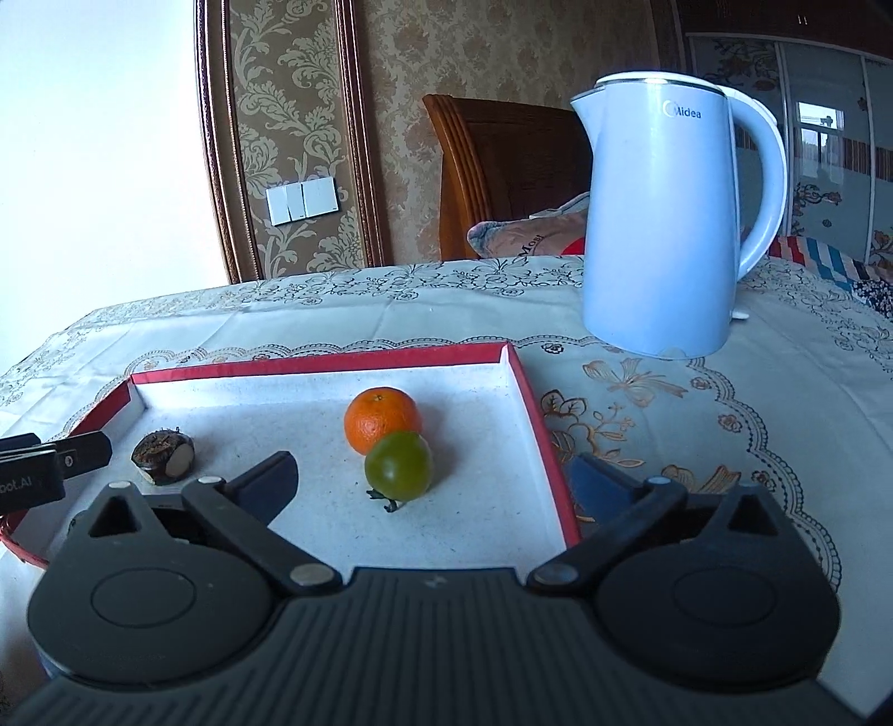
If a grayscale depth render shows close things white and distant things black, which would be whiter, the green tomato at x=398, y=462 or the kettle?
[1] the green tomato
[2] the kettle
[1] the green tomato
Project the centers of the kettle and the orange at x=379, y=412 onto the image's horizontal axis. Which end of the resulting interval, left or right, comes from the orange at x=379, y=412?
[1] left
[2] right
[1] left
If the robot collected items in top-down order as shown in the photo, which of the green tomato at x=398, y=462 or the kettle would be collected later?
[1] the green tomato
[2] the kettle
[1] the green tomato
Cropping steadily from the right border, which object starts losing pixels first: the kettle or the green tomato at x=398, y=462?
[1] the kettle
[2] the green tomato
[1] the kettle
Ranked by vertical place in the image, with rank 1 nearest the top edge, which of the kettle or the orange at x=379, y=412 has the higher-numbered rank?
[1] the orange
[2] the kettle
[1] the orange
